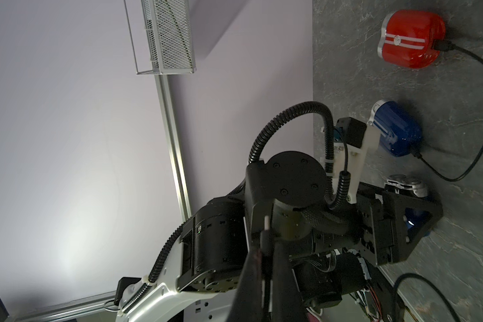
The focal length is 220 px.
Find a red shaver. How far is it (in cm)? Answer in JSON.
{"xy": [409, 37], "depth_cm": 24.3}
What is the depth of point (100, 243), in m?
0.662
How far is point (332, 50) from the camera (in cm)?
46.8
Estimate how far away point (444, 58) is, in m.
0.240
